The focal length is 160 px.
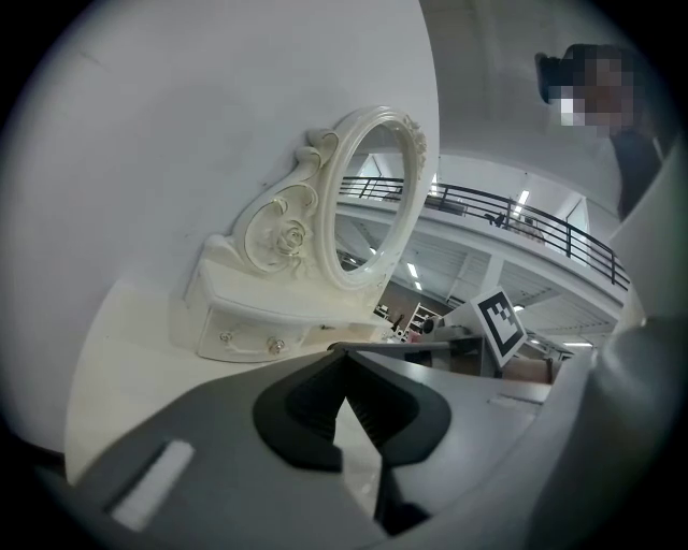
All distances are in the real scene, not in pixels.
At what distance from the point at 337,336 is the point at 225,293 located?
0.465 meters

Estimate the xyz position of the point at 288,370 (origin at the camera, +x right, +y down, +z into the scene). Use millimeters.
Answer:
(-29, 51, 77)

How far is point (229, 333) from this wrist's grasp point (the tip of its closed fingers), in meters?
0.146

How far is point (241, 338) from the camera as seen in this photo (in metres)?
0.168

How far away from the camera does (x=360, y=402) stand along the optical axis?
8.6cm

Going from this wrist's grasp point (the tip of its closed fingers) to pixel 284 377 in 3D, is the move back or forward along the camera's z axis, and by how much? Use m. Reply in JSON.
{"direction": "back", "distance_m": 0.041}

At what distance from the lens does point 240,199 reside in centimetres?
23.8

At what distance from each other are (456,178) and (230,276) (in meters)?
5.999

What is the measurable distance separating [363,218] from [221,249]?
3650 millimetres

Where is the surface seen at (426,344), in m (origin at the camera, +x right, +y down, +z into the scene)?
(0.067, 0.057, 0.118)

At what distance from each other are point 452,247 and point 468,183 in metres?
2.798

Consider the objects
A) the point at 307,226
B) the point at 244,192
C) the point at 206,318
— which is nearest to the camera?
the point at 206,318

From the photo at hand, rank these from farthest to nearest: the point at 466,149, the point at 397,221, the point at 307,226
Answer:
1. the point at 466,149
2. the point at 397,221
3. the point at 307,226

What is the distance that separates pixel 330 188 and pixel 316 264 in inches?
7.09

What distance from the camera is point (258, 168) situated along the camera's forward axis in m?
0.239

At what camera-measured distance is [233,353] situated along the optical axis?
6.58 inches

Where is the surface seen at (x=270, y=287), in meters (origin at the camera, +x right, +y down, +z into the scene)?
(-0.144, 0.025, 0.301)

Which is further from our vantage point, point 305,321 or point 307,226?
point 307,226

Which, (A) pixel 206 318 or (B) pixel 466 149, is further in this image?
(B) pixel 466 149

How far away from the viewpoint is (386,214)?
3.292m

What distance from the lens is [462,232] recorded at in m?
2.538

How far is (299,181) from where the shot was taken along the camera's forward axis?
0.271 metres

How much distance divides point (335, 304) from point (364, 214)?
339.2 cm

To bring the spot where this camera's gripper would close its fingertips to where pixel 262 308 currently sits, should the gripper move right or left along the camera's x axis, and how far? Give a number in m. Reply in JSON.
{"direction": "left", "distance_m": 0.101}

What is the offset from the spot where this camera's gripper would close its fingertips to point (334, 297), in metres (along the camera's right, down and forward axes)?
(-0.037, 0.018, 0.399)

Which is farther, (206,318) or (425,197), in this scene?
(425,197)

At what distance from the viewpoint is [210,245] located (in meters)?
0.208
